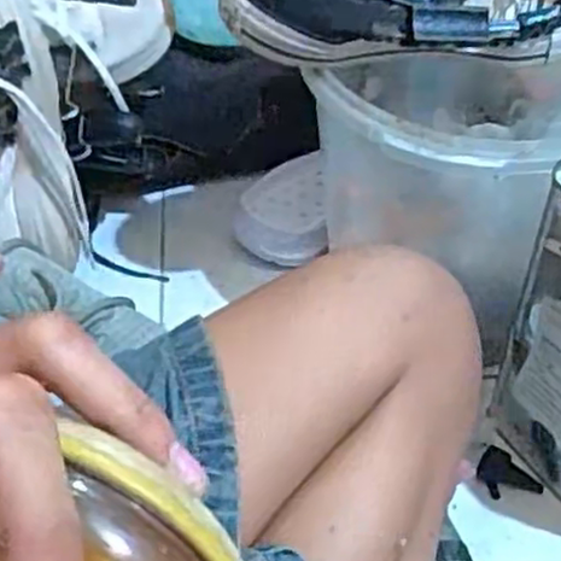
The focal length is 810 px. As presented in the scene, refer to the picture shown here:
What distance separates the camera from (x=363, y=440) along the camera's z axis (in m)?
0.40

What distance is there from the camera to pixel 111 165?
0.74 m

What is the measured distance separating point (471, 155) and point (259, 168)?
34.8cm

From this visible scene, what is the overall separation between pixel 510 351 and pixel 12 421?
0.45m

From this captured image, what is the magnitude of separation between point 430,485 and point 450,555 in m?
0.12

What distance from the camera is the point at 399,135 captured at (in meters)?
0.49

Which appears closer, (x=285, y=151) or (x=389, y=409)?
(x=389, y=409)

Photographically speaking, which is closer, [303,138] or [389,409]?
[389,409]

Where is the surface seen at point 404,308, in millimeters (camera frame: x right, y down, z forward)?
(65, 15, 424)

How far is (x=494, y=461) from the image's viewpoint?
568mm

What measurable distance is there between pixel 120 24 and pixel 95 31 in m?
0.02

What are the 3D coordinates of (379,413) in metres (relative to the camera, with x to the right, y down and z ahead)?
(0.051, 0.068, 0.407)

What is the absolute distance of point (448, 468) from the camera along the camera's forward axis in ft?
1.39

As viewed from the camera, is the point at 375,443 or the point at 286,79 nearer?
the point at 375,443

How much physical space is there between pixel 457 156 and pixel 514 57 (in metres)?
0.11

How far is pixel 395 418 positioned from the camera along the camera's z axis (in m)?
0.41

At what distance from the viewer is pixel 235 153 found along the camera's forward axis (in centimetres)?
79.2

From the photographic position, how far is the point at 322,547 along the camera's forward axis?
0.37 m

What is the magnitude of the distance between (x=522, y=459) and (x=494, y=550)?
0.08 m

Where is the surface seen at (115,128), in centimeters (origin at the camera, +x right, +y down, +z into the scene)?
(-12.6, -11.4, 68.2)

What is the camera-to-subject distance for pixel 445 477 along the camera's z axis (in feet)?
1.38
